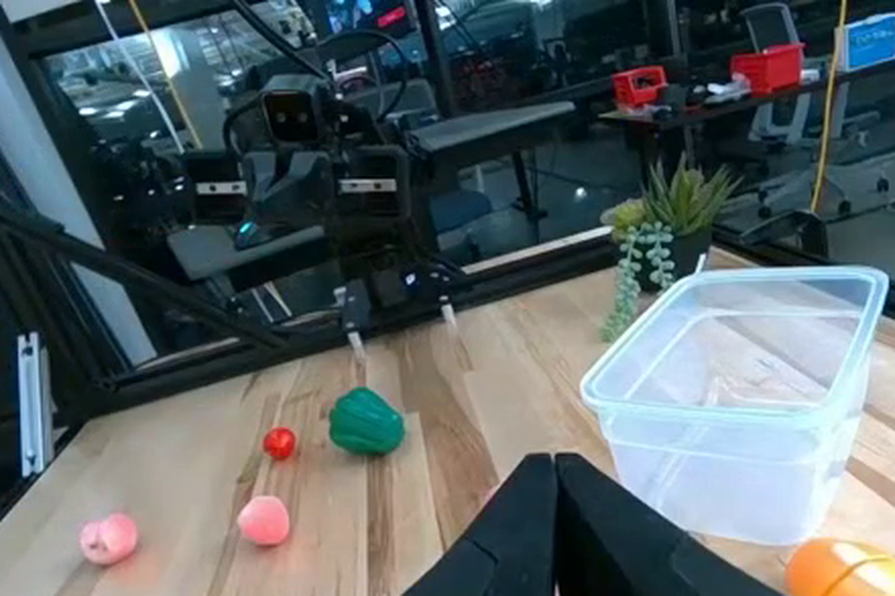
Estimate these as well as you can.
In its own frame, the gripper should go toward the orange toy fruit at <847, 578> by 12.3 centimeters to the right and 10.8 centimeters down.
Along the gripper's pointing direction, the orange toy fruit at <847, 578> lies ahead of the fingertips by 11.2 centimeters.
Along the tool axis, the red cherry at <277, 444> sits beyond the tool tip by 36.4 centimeters.
